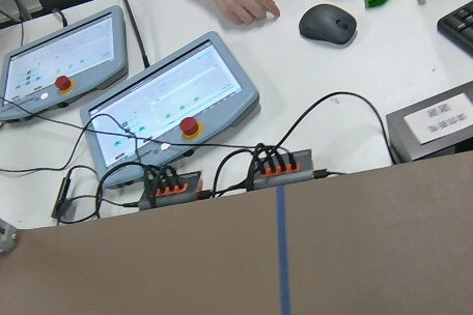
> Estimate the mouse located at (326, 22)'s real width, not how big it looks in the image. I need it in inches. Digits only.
2.5
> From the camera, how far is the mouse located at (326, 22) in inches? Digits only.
31.8
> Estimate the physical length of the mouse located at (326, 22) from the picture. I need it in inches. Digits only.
3.8
